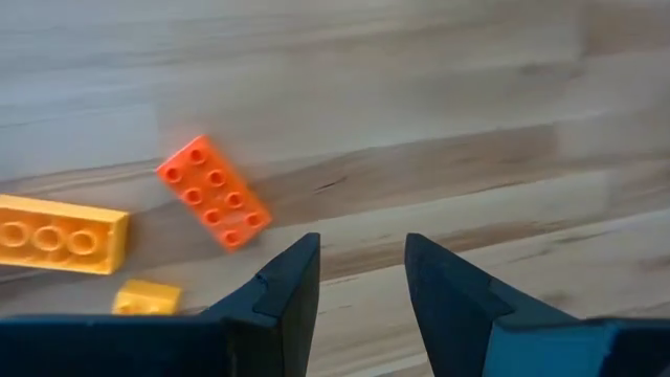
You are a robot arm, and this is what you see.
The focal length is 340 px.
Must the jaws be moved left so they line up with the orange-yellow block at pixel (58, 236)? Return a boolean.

True

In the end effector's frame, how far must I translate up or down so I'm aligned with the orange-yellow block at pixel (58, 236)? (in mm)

27 millimetres down.

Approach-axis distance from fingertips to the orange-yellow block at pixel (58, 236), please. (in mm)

62 millimetres.

